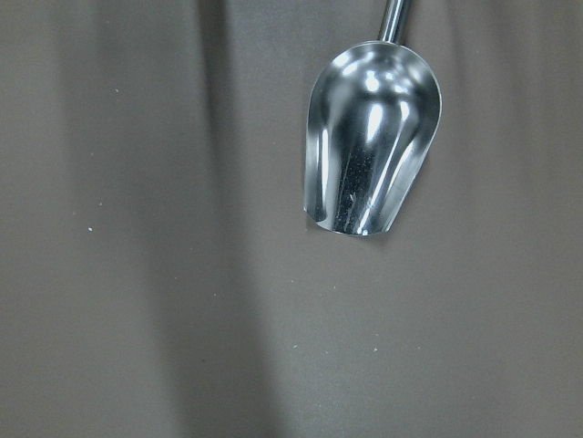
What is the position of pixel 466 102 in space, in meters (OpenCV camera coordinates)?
(0.141, -0.093, 0.340)

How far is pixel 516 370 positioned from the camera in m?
0.348

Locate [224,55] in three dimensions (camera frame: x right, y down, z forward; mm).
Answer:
(-56, -133, 345)

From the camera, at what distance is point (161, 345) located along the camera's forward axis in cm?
35.6

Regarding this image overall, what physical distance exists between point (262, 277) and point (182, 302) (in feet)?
0.233

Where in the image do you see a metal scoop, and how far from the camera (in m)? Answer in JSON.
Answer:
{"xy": [373, 137], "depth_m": 0.312}

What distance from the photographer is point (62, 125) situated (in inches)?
13.84

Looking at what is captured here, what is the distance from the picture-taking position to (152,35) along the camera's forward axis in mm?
346

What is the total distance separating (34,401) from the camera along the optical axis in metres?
0.361

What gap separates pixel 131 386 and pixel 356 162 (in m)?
0.265

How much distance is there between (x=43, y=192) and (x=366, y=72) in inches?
11.05

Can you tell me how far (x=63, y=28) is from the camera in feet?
1.142

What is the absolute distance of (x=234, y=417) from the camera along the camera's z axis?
1.171 ft

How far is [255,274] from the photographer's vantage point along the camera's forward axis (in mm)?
351

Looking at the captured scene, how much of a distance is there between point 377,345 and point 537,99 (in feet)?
0.779
